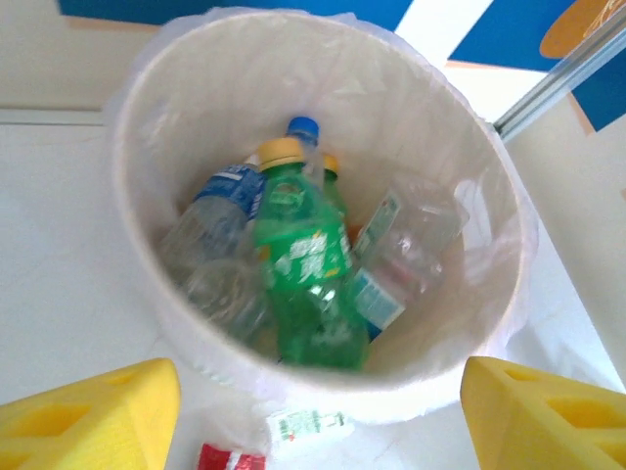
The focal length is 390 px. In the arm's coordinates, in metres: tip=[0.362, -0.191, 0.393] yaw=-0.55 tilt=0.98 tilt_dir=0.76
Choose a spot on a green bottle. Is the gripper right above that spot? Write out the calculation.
Green bottle: at (308, 284)
Going straight down, the gripper lands at: (195, 422)
Offset right in the image ~ 0.038 m
Offset up in the image ~ 0.069 m
Image right, in the arm's axes = (cos(yaw), sin(yaw)) = (cos(-0.55), sin(-0.55)) = (0.853, -0.523)
Image up, in the arm's axes = (-sin(yaw), cos(yaw)) = (0.523, 0.853)
Move = offset right * image right + offset up * image up = 0.038 * (0.853, -0.523) + 0.069 * (0.523, 0.853) = (0.069, 0.039) m
Target = tip + move = (0.362, -0.191) + (0.069, 0.039) = (0.431, -0.152) m
Length of the move = sqrt(0.069**2 + 0.039**2) = 0.079 m
Lined up (within 0.02 m)? 0.079 >= 0.02, so no
